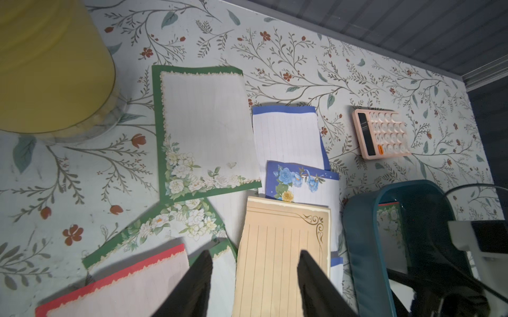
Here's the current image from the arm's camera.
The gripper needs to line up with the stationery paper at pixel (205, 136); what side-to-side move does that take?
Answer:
Left 6.3 cm.
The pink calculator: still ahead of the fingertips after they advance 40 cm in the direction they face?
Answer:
No.
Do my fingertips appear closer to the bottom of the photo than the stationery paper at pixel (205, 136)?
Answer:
Yes.
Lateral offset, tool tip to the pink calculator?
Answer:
Right 23.1 cm.
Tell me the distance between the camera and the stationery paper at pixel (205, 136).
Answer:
Approx. 23.5 cm.
